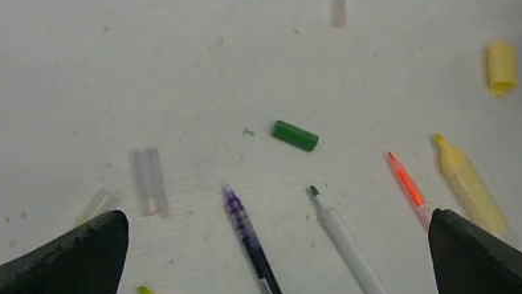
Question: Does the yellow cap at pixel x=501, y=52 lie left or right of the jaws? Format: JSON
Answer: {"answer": "right"}

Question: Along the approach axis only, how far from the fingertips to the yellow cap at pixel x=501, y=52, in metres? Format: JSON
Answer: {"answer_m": 0.260}

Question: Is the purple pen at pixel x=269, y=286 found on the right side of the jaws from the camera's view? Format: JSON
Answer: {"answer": false}

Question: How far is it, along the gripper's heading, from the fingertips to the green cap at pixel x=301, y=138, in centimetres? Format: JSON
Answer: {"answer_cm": 15.3}

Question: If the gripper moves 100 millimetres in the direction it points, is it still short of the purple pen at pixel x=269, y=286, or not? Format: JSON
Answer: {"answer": false}

